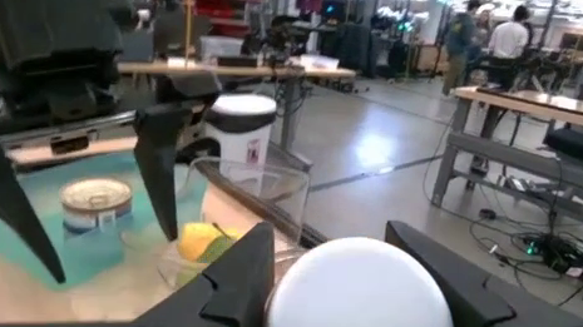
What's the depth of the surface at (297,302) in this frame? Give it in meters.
Roughly 0.068 m.
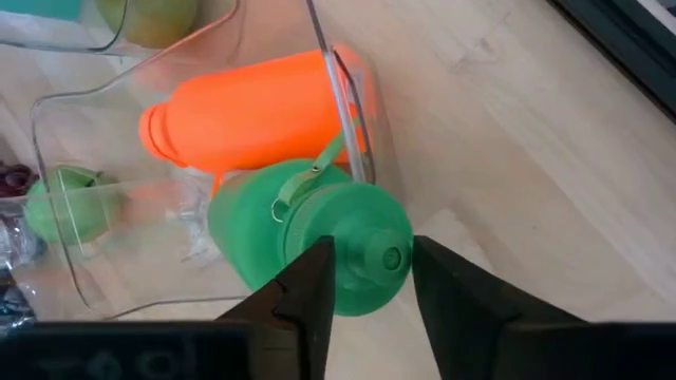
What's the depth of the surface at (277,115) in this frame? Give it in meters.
Roughly 0.206 m.
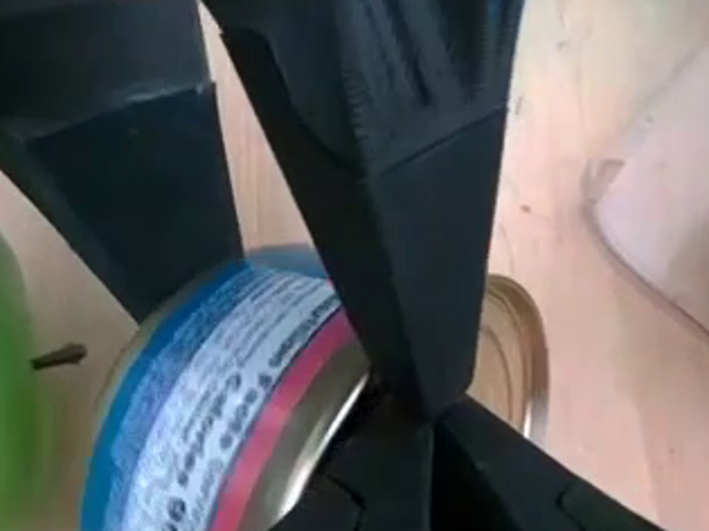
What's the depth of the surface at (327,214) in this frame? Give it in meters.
Roughly 0.082 m.
